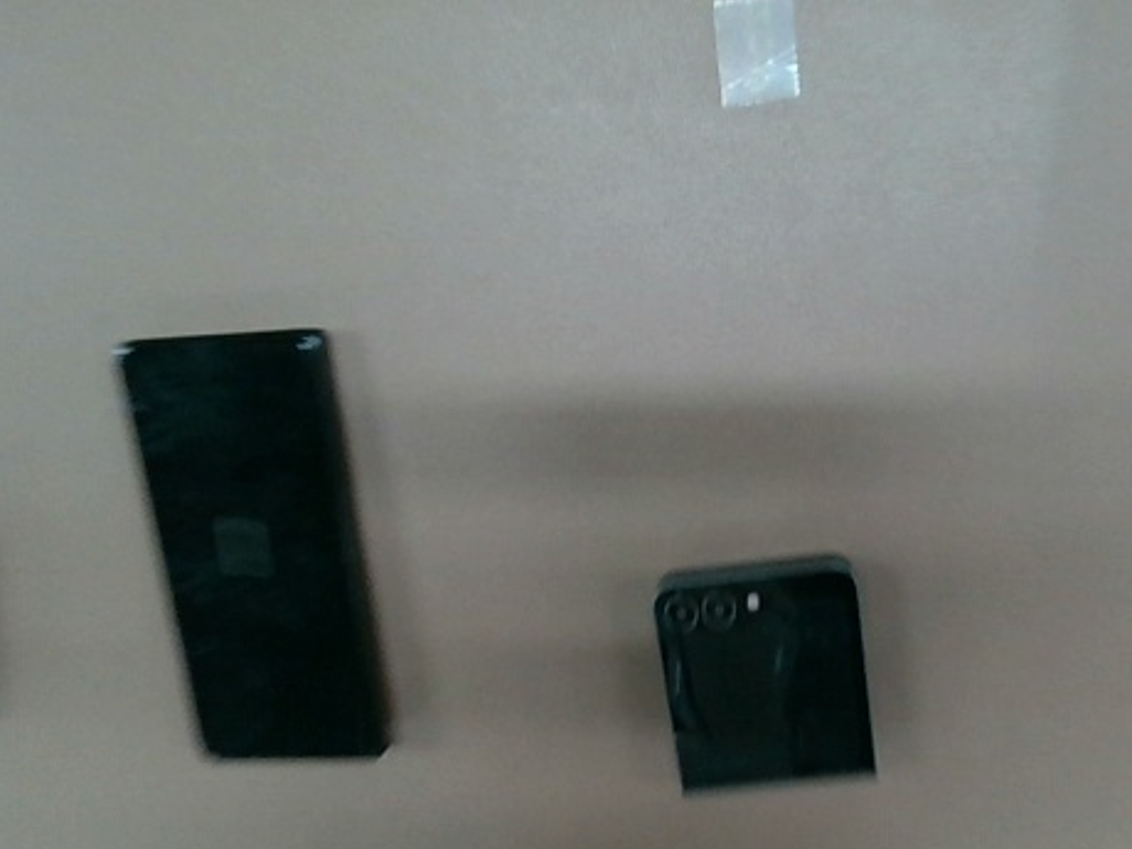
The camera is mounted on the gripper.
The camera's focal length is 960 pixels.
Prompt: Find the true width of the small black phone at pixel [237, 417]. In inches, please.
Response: I'd estimate 2.8 in.

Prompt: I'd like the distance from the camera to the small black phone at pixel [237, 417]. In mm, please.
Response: 323 mm.

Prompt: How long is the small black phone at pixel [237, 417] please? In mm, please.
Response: Around 154 mm, longest side.

